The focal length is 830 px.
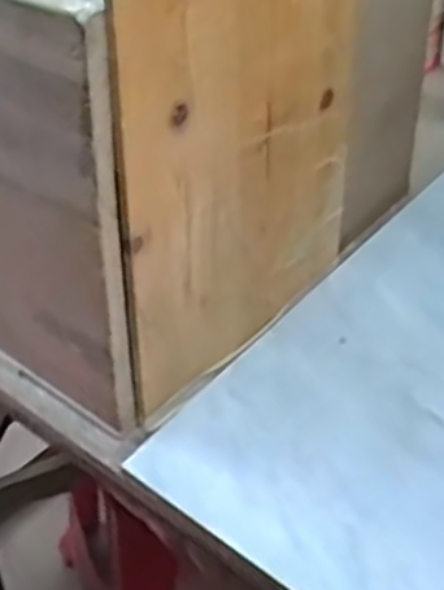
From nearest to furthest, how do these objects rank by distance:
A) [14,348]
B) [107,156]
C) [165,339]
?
[107,156]
[165,339]
[14,348]

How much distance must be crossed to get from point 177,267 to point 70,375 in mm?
139

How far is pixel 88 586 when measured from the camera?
123.7cm

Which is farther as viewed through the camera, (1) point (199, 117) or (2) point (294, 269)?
(2) point (294, 269)

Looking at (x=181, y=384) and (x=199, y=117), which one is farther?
(x=181, y=384)

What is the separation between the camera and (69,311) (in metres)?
0.65

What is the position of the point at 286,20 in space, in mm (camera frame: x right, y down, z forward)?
(50, -210, 619)

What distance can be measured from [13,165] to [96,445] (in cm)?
24.8

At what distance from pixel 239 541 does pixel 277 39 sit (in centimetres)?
36.7

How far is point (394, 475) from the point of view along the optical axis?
2.161 feet

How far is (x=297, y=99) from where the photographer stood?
26.49 inches

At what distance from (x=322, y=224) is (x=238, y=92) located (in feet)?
0.76

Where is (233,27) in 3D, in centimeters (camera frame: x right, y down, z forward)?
(0.8, -18.7, 56.5)

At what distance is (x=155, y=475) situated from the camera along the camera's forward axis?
2.163ft

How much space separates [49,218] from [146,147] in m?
0.10

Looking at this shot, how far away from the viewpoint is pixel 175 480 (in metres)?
0.65

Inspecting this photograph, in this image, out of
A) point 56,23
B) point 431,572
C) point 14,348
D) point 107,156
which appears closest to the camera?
point 56,23

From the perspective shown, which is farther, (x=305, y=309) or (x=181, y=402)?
(x=305, y=309)

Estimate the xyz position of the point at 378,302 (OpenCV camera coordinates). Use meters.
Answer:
(0.148, 0.005, 0.812)

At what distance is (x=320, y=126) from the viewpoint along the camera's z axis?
0.72m

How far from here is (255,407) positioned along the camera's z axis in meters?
0.71

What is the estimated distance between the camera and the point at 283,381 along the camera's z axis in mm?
732

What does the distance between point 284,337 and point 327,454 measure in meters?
0.14
